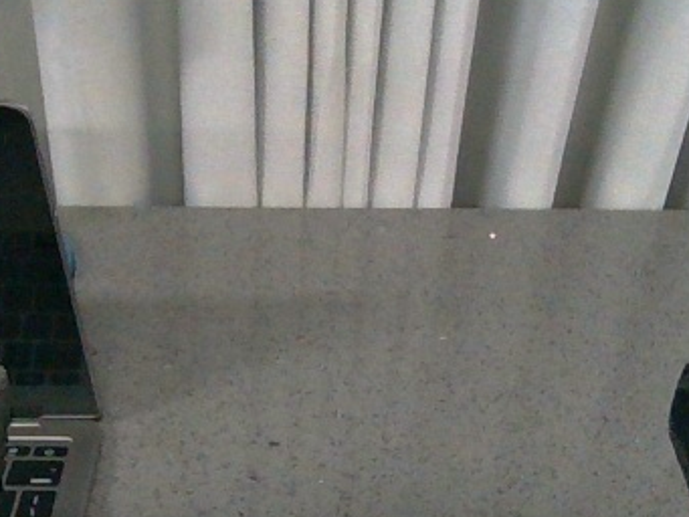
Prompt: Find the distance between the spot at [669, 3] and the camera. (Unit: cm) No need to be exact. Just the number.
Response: 57

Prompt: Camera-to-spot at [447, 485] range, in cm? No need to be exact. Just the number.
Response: 42

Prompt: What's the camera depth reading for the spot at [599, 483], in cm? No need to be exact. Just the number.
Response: 43

